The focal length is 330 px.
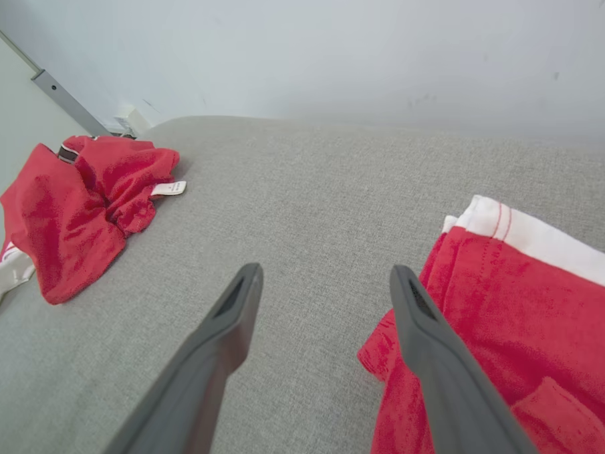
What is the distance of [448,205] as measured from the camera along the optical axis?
0.750 ft

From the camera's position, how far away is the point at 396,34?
1.479ft

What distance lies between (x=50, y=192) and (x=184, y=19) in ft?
1.613

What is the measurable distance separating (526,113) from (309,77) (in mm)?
366

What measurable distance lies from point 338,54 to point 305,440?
53.7 centimetres

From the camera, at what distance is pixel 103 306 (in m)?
0.288

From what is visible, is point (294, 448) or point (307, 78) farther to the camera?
point (307, 78)

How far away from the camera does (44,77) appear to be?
87.9cm

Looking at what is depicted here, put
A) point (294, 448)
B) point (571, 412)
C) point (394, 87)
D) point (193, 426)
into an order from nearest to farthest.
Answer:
point (193, 426) < point (571, 412) < point (294, 448) < point (394, 87)

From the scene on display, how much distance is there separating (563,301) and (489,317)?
29 mm

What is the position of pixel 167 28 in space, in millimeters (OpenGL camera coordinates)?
(-276, 405, -681)

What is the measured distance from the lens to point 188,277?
0.879 feet

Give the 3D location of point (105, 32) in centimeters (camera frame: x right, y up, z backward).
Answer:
(-46.8, 46.2, -79.6)

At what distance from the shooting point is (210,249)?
0.278m

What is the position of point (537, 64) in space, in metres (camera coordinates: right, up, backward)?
(0.300, 0.209, -0.388)

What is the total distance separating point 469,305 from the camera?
0.431 feet

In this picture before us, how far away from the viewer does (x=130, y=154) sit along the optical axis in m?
0.339

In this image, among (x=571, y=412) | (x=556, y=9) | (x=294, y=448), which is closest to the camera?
(x=571, y=412)

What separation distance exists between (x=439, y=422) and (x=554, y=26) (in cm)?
47.2

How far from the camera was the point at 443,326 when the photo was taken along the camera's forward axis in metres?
0.078

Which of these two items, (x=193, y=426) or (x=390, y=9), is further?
(x=390, y=9)

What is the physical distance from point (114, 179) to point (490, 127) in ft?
1.713

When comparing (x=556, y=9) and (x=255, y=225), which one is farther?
(x=556, y=9)
